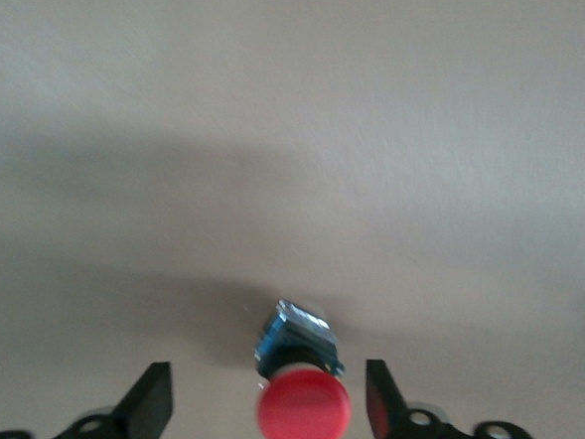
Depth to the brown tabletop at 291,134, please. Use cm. Roughly 20.2 centimeters.
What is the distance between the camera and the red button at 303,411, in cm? Roughly 14.9 centimeters from the viewpoint.
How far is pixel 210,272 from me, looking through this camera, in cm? 21.3 centimeters from the camera.
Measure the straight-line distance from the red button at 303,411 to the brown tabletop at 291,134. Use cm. I'd say 13.1 centimeters.
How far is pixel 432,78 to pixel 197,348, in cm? Roughly 19.6 centimeters in a straight line.
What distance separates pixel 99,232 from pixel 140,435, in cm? Straight line: 11.9 centimeters.
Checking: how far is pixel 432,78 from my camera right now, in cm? Estimated at 20.1 centimeters.
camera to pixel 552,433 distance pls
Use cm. Roughly 24.3 centimeters.
